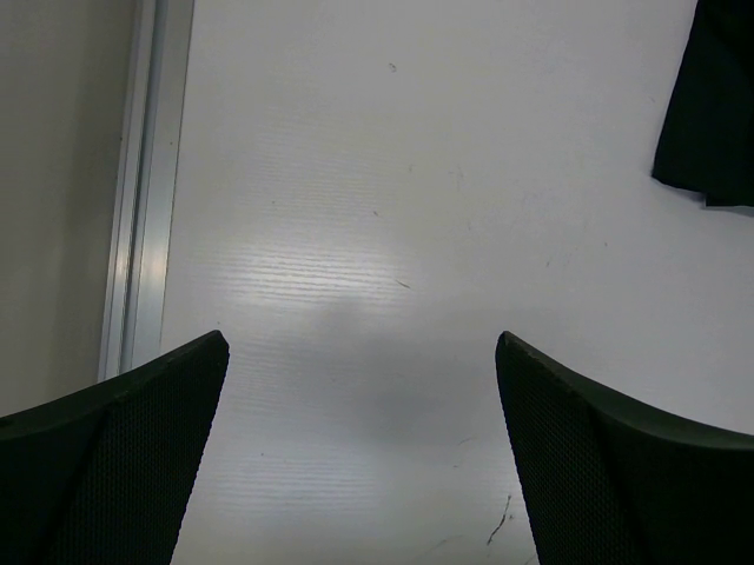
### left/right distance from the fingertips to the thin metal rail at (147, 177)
16.8 centimeters to the left

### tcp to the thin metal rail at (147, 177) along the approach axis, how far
19.9 centimeters

